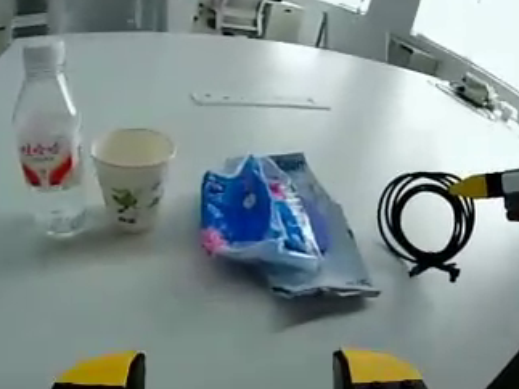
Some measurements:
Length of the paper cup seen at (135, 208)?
94 mm
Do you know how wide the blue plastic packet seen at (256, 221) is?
106 mm
